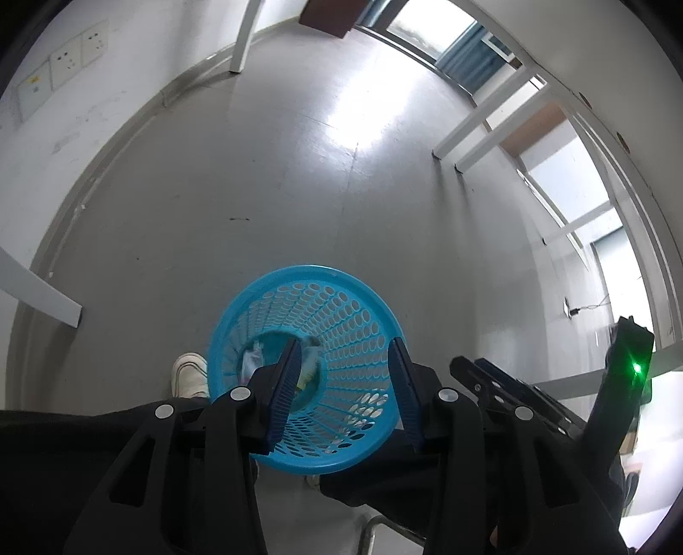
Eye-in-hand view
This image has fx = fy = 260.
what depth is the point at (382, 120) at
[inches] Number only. 41.9
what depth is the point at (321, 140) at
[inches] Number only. 32.4
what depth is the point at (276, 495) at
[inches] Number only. 16.1
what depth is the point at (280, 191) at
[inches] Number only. 26.6
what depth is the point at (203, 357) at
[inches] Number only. 18.0
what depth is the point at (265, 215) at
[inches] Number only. 24.9
